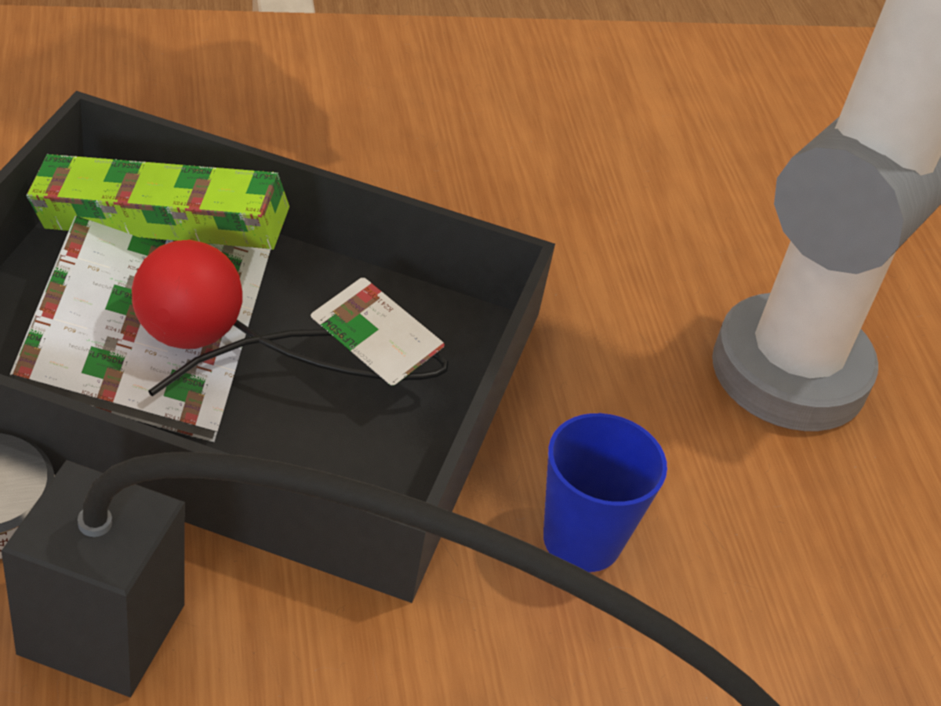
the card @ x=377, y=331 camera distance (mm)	1060
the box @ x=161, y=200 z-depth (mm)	1055
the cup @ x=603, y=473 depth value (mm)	1008
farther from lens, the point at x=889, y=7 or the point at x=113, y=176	point at x=113, y=176
